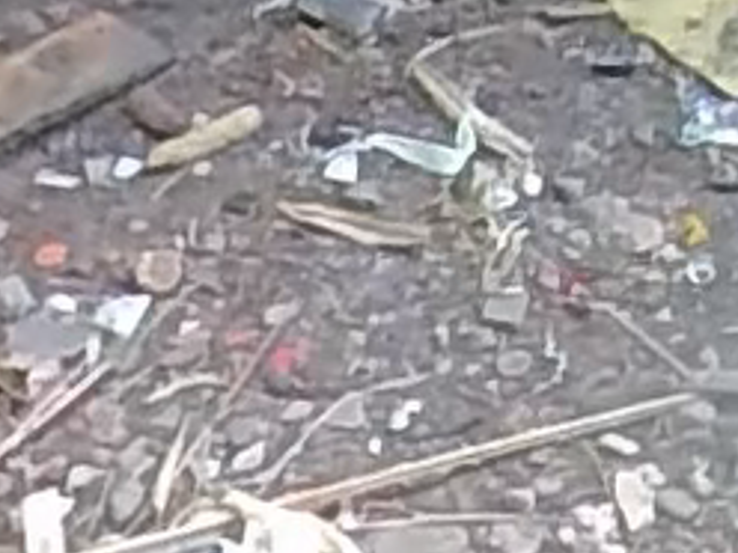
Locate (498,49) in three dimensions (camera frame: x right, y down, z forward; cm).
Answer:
(12.8, -22.7, 172.4)

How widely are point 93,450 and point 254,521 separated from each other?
189 millimetres

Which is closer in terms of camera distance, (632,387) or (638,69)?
(632,387)

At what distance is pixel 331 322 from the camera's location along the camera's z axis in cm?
144.2

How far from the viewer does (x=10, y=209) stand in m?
1.59

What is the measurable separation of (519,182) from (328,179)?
17.8 cm

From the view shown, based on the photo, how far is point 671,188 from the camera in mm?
1513

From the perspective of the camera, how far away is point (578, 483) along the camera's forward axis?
1.22m

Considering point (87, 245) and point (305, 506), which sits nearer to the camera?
point (305, 506)

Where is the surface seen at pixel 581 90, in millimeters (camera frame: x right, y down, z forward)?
(203, -179, 1652)

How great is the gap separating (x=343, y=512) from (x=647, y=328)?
0.30 meters

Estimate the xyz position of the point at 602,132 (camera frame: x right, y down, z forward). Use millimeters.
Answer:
(216, -134, 1598)

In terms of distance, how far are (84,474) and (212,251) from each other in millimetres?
278

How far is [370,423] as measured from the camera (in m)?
1.32

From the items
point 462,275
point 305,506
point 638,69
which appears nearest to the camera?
point 305,506

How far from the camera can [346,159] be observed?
1.61 m

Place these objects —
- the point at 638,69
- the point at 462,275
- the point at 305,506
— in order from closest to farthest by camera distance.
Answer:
the point at 305,506 → the point at 462,275 → the point at 638,69

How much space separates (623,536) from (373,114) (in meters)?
0.61

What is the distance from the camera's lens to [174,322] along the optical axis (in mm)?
1477

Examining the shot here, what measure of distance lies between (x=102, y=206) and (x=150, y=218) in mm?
51

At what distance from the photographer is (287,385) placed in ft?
4.51

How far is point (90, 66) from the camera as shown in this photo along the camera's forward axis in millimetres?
1783
